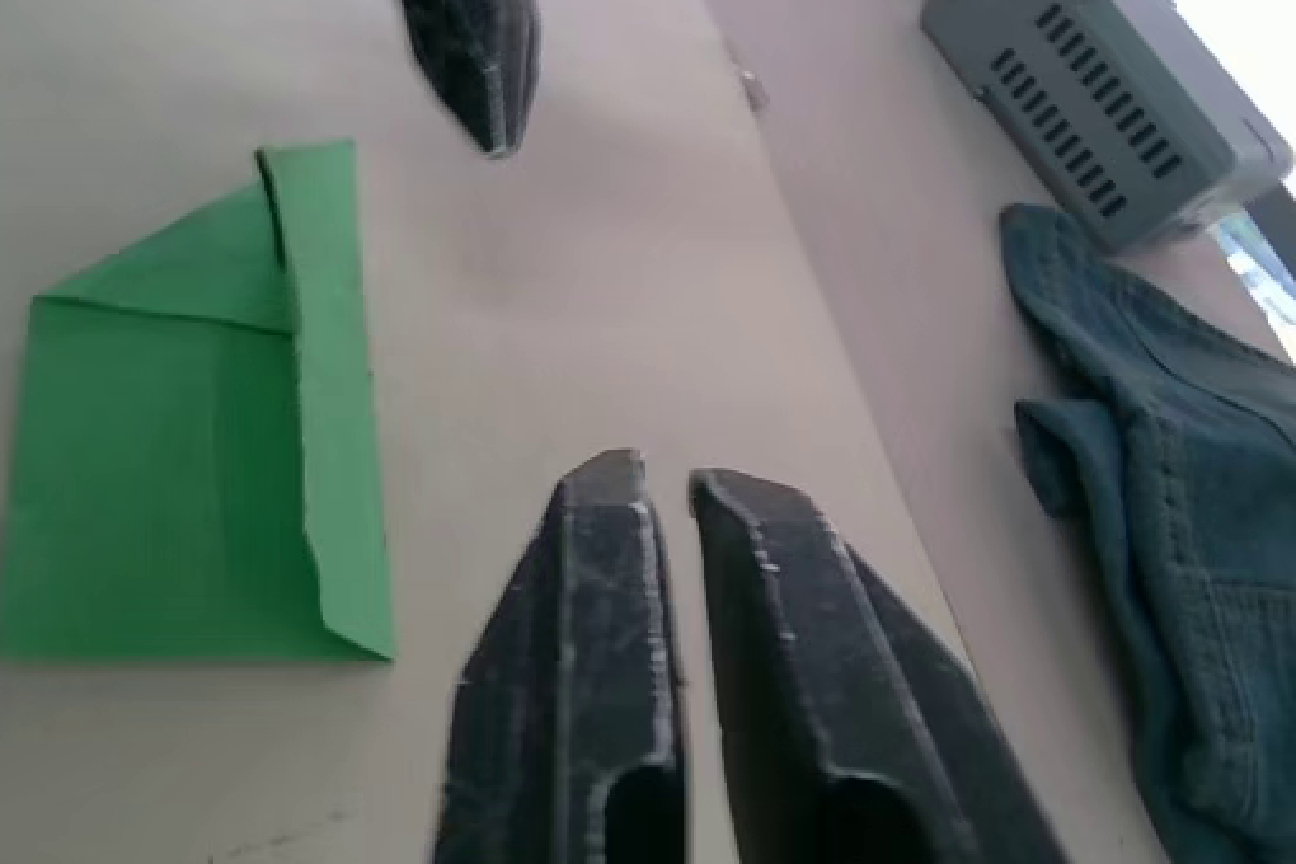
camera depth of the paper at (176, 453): 19.5 cm.
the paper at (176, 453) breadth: 7.0 cm.
